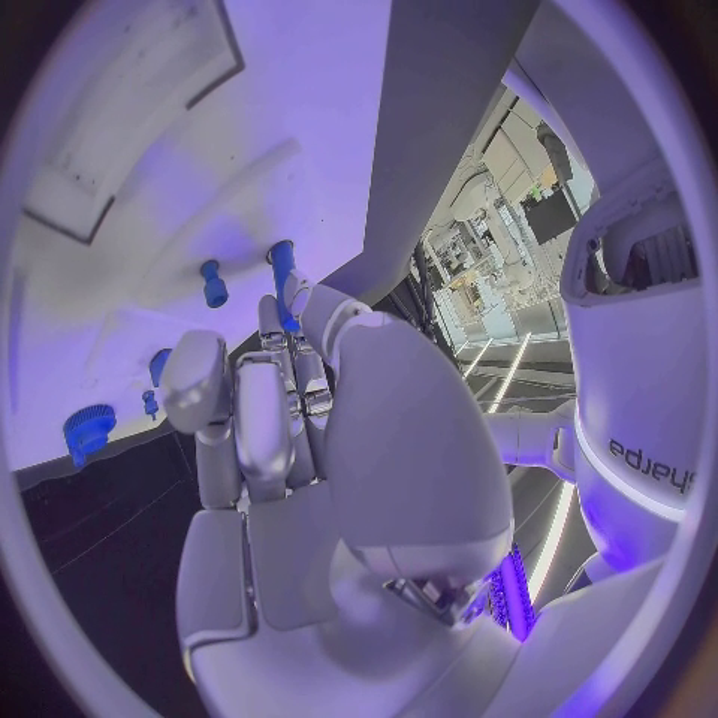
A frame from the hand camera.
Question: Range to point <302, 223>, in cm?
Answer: Depth: 13cm.

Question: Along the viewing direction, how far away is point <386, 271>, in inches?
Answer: Roughly 16in from the viewpoint.

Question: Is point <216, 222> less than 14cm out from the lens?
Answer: Yes.

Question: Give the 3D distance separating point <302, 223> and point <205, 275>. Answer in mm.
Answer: It comes to 73mm.

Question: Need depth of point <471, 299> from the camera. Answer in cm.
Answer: 315cm, roughly.

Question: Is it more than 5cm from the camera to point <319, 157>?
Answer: Yes.

